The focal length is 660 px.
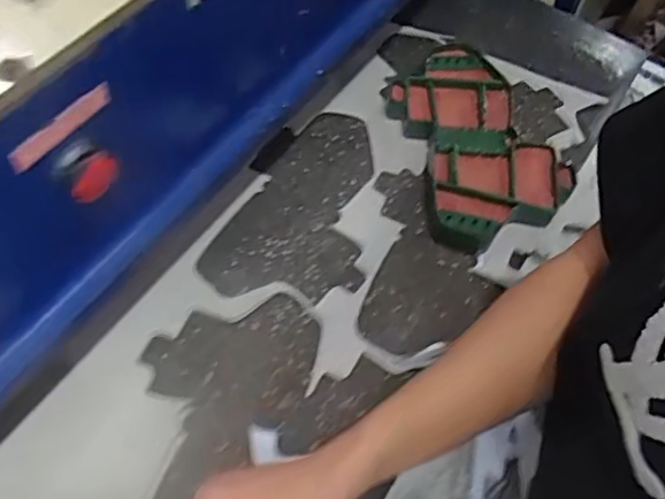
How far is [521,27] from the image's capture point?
3.396 feet

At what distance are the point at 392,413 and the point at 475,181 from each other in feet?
1.362

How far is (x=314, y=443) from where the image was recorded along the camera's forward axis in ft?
2.075

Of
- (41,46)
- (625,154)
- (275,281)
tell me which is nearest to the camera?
(41,46)

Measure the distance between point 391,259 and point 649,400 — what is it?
17.37 inches

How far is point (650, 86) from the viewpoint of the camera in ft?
3.283

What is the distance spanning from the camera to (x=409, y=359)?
68.1cm

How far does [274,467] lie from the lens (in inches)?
17.26

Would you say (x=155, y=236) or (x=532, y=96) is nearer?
(x=155, y=236)

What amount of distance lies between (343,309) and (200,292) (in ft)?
0.500

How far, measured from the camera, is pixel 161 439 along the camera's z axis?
0.610 m

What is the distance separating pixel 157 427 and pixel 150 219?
19.5cm

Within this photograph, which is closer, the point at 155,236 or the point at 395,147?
the point at 155,236

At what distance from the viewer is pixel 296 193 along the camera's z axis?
0.794m

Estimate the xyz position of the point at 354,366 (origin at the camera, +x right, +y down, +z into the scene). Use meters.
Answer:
(0.023, 0.119, 0.674)

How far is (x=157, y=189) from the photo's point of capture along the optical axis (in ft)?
1.968

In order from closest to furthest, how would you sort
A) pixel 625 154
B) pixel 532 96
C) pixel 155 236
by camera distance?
pixel 625 154 → pixel 155 236 → pixel 532 96

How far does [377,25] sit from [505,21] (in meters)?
0.328

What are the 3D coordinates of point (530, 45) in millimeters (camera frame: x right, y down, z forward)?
(300, -308, 999)

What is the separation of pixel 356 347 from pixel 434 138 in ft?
0.974

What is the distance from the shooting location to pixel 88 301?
1.801 feet

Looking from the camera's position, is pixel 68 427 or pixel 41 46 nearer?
pixel 41 46

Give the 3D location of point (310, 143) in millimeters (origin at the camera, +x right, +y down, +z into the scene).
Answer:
(-28, -135, 841)
